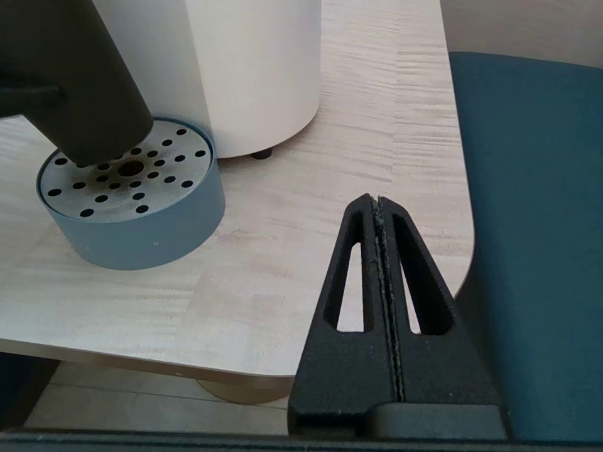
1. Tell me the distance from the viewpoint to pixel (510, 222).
Somewhere near 72.4 cm.
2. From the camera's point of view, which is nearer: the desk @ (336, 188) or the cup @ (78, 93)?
The cup is nearer the lens.
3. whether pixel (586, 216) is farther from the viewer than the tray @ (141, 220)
Yes
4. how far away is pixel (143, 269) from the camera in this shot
The camera is 29.7 cm from pixel (143, 269).
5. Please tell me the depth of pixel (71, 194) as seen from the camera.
It's 28.2 cm away.
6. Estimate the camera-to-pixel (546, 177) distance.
Maybe 79.9 cm.
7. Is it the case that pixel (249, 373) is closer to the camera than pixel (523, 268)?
Yes
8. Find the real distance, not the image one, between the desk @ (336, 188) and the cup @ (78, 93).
roughly 19.6 cm
